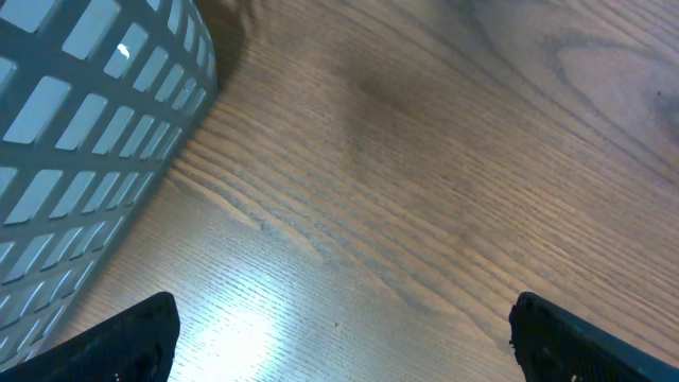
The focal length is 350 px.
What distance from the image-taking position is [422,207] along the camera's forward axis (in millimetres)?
291

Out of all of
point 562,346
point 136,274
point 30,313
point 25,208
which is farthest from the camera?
point 136,274

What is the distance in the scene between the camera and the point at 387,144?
29.2 cm

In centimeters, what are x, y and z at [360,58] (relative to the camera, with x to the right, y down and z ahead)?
(1.5, -11.4, 29.4)

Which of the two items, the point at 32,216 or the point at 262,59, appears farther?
the point at 262,59

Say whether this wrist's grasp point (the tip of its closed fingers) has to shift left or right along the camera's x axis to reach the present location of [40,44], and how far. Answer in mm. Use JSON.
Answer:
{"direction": "left", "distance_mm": 93}

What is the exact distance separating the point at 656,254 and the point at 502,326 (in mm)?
147

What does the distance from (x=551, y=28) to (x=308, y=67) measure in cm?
21.4

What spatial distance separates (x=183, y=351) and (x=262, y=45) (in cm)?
26.7

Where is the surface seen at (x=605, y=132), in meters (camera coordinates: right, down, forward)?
(0.227, -0.052, 0.295)

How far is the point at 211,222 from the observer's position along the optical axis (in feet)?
0.95

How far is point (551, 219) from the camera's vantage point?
0.959 feet

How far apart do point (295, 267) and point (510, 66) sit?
0.828ft

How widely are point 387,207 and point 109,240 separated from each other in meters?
0.21

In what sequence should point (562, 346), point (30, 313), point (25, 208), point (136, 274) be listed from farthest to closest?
point (136, 274) > point (30, 313) > point (25, 208) > point (562, 346)

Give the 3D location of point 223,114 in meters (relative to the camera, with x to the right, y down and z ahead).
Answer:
(-0.101, -0.066, 0.291)

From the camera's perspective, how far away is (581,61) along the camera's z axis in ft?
0.97

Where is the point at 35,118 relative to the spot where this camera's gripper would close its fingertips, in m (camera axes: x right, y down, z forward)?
(-0.106, -0.059, 0.023)

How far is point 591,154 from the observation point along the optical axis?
0.965 feet

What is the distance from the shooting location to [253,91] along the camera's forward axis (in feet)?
0.96

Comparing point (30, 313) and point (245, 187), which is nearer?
point (30, 313)

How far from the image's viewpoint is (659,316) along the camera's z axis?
29.2 cm

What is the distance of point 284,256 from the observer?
289 mm

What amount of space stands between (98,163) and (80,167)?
13mm

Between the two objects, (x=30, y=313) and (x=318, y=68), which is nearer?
(x=30, y=313)

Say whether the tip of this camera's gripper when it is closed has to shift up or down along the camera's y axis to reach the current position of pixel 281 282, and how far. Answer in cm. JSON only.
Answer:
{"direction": "down", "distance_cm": 4.2}

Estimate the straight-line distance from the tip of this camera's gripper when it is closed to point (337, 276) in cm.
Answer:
19.7
